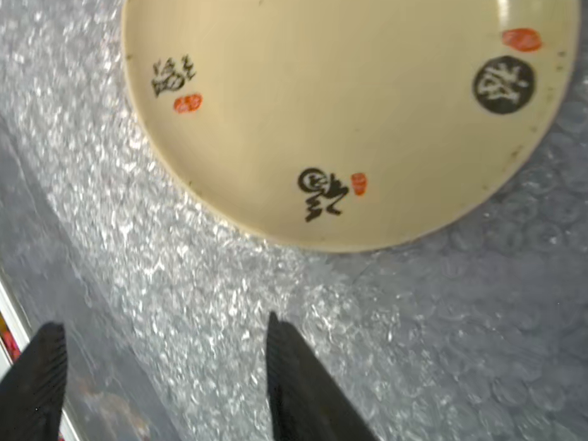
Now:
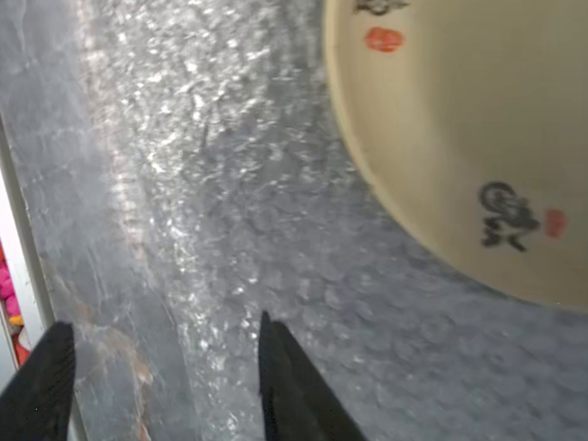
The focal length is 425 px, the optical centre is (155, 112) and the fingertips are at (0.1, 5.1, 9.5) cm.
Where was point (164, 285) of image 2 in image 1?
[129, 341]
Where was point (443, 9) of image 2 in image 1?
[219, 67]
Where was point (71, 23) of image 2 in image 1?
[15, 170]
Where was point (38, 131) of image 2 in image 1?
[16, 252]
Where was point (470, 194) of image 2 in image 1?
[292, 185]
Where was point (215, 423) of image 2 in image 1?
out of view
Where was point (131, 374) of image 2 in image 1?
[132, 431]
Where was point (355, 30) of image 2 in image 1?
[163, 105]
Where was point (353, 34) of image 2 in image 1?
[162, 109]
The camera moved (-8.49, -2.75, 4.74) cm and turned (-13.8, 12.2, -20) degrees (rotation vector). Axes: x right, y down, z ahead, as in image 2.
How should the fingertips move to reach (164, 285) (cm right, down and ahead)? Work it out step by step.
In image 1: (129, 341)
Lens distortion: small
Corrected for the turn = (129, 341) rotated by (13.8, -12.2, 20) degrees = (-15, 195)
Parallax in x = -15 - 164 = -179 px
Pixels from centre = -15 - 155 = -170 px
Depth = (focal length × move right - pixels from centre × move ahead) / parallax = (425 × (-8.49) - (-170) × 4.74) / (-179) = (-3608.25 - (-805.8)) / (-179) = -2802.45 / (-179) = 15.7 cm
Right of the camera ≈ 0.3 cm
Down from the camera ≈ 5.9 cm
Offset = (right, down, depth) - fingertips = (0.3, 5.9, 15.7) - (0.1, 5.1, 9.5) = (0.2, 0.8, 6.2) cm
Between the fingers? no
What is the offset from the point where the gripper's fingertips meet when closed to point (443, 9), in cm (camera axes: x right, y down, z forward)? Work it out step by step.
In image 1: (219, 67)
Lens distortion: small
Corrected for the turn = (219, 67) rotated by (13.8, -12.2, 20) degrees = (161, -28)
Parallax in x = 161 - 443 = -282 px
Pixels from centre = 161 - 155 = 6 px
Depth = (focal length × move right - pixels from centre × move ahead) / parallax = (425 × (-8.49) - 6 × 4.74) / (-282) = (-3608.25 - 28.44) / (-282) = -3636.69 / (-282) = 12.9 cm
Right of the camera ≈ 8.8 cm
Down from the camera ≈ -2.9 cm
Offset = (right, down, depth) - fingertips = (8.8, -2.9, 12.9) - (0.1, 5.1, 9.5) = (8.7, -8.0, 3.4) cm
Between the fingers? no
